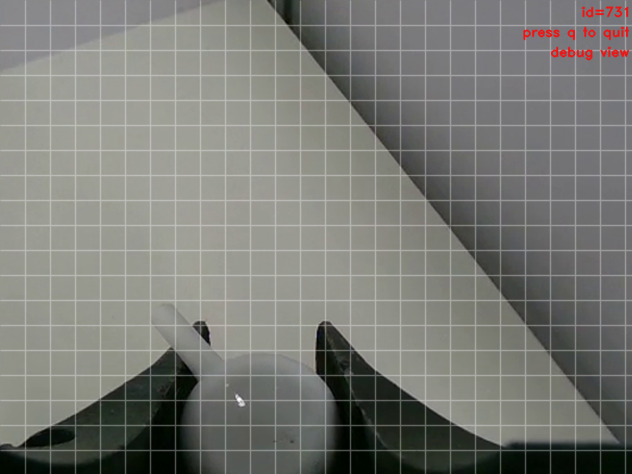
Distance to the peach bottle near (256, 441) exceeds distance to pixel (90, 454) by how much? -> Seen from the camera, the peach bottle near (256, 441) lies further off than pixel (90, 454) by about 2.8 centimeters.
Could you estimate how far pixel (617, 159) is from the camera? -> Judging by eye, pixel (617, 159) is 28.3 centimeters from the camera.
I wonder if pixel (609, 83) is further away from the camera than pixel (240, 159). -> no
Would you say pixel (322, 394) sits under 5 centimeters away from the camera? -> no
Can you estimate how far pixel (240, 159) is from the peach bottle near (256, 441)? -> The actual distance between the peach bottle near (256, 441) and pixel (240, 159) is close to 34.1 centimeters.
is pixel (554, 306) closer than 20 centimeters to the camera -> no
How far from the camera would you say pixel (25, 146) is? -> Pixel (25, 146) lies at roughly 40.6 centimeters from the camera.
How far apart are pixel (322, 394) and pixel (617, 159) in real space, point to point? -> Taking depth into account, pixel (322, 394) and pixel (617, 159) are 24.9 centimeters apart.
